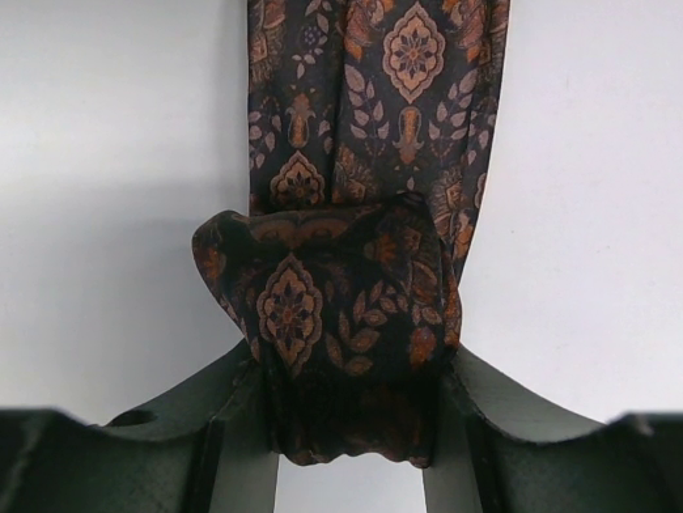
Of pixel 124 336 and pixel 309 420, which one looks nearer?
pixel 309 420

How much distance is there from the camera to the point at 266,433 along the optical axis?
0.096 m

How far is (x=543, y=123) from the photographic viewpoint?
0.471 feet

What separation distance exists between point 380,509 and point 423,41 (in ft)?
0.523

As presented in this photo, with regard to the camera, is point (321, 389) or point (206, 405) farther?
point (321, 389)

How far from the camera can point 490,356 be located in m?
0.167

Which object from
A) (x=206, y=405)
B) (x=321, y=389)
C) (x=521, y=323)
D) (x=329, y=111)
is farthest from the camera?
(x=521, y=323)

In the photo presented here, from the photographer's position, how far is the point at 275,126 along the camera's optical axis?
13.6 cm

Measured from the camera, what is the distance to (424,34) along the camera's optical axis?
0.127 meters

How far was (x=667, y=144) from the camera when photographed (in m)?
0.145

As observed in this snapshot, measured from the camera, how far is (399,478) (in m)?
0.182

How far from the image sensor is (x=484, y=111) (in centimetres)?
13.6

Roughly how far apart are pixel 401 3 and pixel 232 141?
0.190ft

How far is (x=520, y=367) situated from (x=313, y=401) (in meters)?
0.090

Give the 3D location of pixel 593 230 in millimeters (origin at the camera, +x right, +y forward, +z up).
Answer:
(77, 153, 8)

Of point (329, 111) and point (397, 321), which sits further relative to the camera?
point (329, 111)

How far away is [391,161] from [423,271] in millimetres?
37

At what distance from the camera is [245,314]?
114 millimetres

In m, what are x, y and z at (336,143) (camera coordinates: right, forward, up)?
(-0.001, 0.134, 0.030)

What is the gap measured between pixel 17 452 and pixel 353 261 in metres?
0.082

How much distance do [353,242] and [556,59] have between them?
0.080 metres

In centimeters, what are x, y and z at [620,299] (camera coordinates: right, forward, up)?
(9.0, 16.0, -1.4)

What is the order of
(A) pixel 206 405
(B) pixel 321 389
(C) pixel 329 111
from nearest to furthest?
1. (A) pixel 206 405
2. (B) pixel 321 389
3. (C) pixel 329 111
